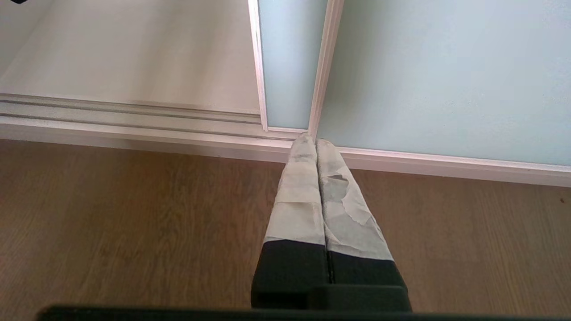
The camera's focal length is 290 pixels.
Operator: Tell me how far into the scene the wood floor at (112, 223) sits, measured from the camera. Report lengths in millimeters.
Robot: 717 millimeters
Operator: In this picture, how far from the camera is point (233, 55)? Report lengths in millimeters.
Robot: 867 millimeters
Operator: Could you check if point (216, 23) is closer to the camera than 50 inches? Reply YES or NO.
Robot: YES
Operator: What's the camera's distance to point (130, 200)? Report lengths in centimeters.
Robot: 74.4 centimeters
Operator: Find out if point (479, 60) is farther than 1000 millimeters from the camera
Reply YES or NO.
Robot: NO
